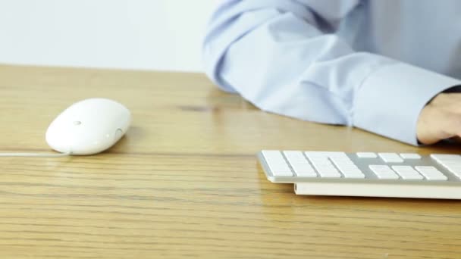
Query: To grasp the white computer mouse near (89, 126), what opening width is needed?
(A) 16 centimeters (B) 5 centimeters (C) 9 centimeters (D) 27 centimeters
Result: B
